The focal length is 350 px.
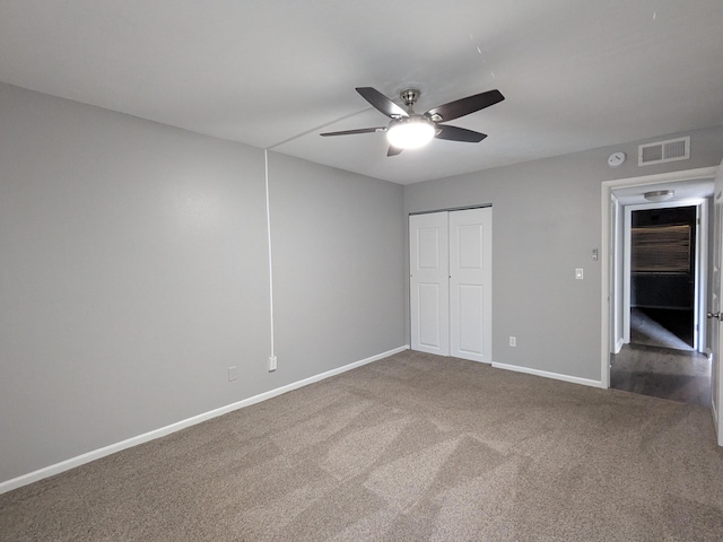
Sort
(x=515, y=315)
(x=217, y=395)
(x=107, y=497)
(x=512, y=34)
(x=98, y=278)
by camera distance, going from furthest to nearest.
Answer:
(x=515, y=315)
(x=217, y=395)
(x=98, y=278)
(x=107, y=497)
(x=512, y=34)

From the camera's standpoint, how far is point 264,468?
2.27m

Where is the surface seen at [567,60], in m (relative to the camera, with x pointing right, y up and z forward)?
(1.12, 1.15, 1.92)

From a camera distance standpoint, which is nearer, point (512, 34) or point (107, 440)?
point (512, 34)

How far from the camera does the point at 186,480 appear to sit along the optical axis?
216 centimetres

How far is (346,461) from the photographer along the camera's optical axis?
7.64 ft

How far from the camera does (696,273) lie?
188 inches

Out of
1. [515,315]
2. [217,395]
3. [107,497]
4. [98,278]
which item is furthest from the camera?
[515,315]

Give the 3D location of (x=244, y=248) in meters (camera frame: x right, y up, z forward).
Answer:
(-1.07, 0.20, 3.23)

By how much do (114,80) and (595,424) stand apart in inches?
161

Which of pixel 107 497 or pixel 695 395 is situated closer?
pixel 107 497

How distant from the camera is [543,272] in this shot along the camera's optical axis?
3857 mm

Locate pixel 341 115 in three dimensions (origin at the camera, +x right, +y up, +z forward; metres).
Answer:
(-0.15, 1.14, 2.59)

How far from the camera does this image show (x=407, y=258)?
16.6 feet

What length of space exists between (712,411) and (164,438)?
14.3ft

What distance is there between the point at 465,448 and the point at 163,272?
2586 millimetres

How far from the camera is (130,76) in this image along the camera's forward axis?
2018mm

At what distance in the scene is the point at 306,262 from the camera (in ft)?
12.3

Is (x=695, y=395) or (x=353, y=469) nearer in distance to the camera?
(x=353, y=469)

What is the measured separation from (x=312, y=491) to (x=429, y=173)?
3561 millimetres

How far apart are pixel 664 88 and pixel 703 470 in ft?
7.82

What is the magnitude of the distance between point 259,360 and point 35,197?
6.70 ft

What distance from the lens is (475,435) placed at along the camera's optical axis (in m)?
2.62
